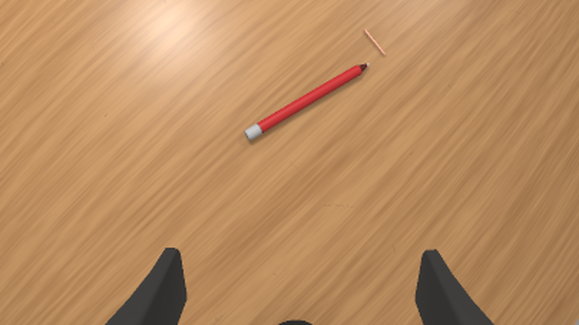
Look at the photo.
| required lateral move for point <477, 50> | right |
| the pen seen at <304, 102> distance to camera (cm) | 36.8 |
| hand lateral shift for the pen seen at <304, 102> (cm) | right by 0.2 |
